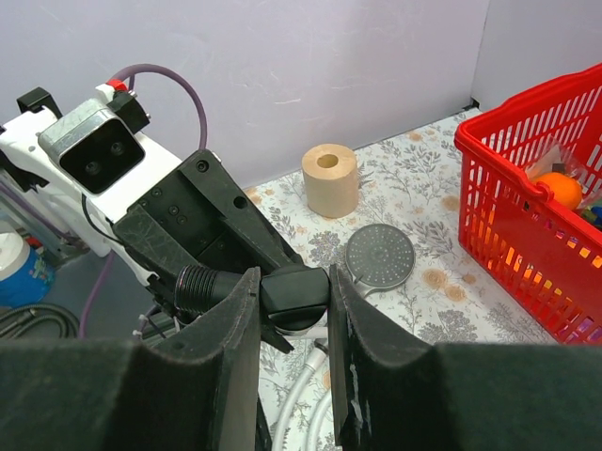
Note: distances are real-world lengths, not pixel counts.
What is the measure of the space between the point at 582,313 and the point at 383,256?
0.278m

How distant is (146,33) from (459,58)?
2.224ft

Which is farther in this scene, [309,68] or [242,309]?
[309,68]

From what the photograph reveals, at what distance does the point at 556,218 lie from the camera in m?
0.395

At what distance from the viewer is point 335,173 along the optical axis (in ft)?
2.198

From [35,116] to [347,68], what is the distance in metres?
0.579

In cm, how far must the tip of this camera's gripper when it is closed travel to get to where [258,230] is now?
7.5

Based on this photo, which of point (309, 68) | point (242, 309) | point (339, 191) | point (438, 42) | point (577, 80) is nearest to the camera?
point (242, 309)

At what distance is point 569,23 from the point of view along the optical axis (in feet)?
2.125

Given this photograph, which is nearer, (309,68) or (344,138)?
(309,68)

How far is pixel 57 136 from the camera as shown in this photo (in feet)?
0.639

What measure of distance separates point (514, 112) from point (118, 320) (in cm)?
72.5

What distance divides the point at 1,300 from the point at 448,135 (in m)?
0.984

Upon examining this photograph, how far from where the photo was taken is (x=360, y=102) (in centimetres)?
84.7

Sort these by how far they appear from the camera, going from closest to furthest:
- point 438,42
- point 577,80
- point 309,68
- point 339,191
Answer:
point 577,80
point 339,191
point 309,68
point 438,42

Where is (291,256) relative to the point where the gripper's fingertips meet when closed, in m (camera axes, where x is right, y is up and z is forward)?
(-0.005, 0.002, 0.089)

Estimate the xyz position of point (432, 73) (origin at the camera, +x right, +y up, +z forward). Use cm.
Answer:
(30.6, 36.5, 85.8)

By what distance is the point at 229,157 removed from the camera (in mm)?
827

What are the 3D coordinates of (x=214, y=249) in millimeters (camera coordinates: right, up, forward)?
(-57, -13, 245)

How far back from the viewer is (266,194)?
818mm

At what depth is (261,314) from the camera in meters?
0.124

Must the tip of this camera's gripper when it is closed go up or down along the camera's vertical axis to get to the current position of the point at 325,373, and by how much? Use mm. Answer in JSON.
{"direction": "down", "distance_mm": 195}

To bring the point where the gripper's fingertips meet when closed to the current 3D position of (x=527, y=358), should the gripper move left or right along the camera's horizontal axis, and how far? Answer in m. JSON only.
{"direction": "right", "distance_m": 0.022}

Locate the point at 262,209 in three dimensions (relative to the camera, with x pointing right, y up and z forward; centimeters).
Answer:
(-8.2, 4.4, 78.9)

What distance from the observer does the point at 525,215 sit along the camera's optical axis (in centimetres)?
45.5

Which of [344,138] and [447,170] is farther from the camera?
[344,138]

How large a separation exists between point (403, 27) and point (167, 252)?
29.43 inches
